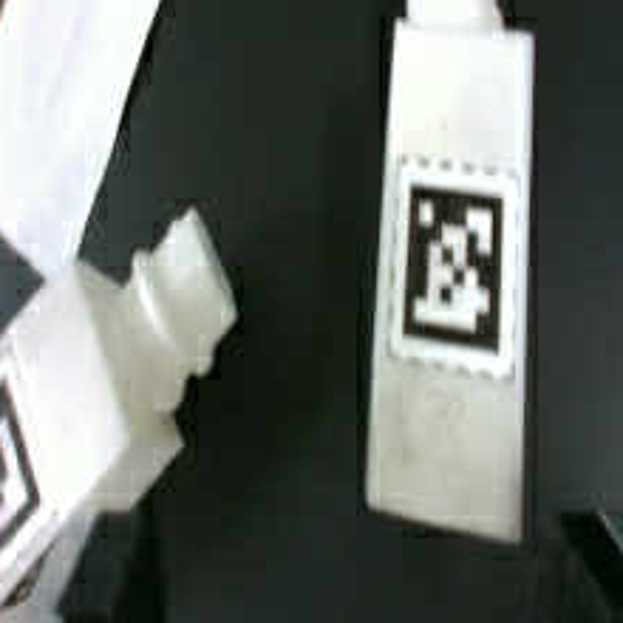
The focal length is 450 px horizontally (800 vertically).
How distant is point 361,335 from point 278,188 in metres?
0.035

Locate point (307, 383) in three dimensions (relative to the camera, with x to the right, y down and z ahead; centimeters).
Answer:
(-0.1, 1.2, 12.8)

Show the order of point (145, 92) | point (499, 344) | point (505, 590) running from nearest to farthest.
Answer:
point (499, 344) < point (505, 590) < point (145, 92)

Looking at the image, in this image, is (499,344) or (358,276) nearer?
(499,344)

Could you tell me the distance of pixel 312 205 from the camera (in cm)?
13.2

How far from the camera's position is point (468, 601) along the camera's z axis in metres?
0.119

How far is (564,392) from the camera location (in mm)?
122

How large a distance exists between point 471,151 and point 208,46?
0.083 m

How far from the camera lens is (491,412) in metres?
0.096

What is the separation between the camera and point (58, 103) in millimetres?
142

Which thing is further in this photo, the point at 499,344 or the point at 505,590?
the point at 505,590

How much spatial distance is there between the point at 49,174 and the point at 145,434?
67 mm

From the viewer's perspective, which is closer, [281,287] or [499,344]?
[499,344]

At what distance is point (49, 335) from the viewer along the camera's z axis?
10.5 centimetres

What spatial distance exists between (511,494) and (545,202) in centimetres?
5.6

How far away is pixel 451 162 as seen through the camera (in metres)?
0.100

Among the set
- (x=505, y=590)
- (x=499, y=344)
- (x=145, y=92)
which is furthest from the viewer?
(x=145, y=92)

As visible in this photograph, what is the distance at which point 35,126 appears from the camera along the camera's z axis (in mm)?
143

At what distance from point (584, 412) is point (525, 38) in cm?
5.9

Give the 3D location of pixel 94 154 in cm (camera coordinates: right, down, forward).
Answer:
(-6.7, -2.7, 14.0)

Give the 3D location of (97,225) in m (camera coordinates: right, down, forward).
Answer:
(-0.065, -0.015, 0.138)

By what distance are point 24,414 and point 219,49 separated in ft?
0.257

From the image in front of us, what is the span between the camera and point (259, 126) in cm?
13.6
